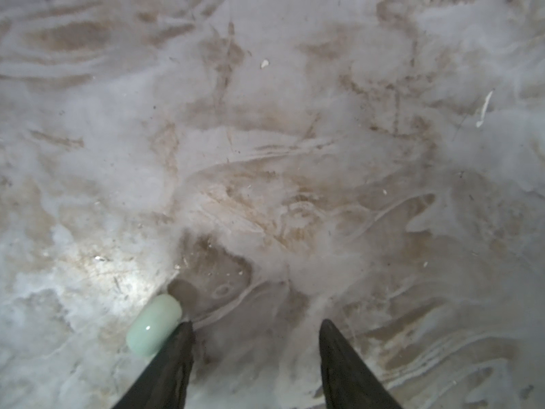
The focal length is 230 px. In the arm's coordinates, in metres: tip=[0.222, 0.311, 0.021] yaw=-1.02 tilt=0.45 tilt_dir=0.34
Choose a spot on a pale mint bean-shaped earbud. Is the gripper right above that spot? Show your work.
Pale mint bean-shaped earbud: pixel (156, 322)
Spot straight below the gripper: (252, 324)
Offset right in the picture: about -0.037 m
Offset up in the picture: about 0.008 m
Picture right, in the arm's axes = (cos(yaw), sin(yaw)) = (cos(-1.02), sin(-1.02)) = (0.523, -0.852)
Picture up, in the arm's axes = (-sin(yaw), cos(yaw)) = (0.852, 0.523)
Move = offset right * picture right + offset up * picture up = -0.037 * (0.523, -0.852) + 0.008 * (0.852, 0.523) = (-0.013, 0.036) m
New position = tip + move = (0.222, 0.311) + (-0.013, 0.036) = (0.209, 0.347) m
Length of the move = sqrt((-0.013)^2 + 0.036^2) = 0.038 m
Lined up (within 0.02 m)? 0.038 >= 0.02, so no
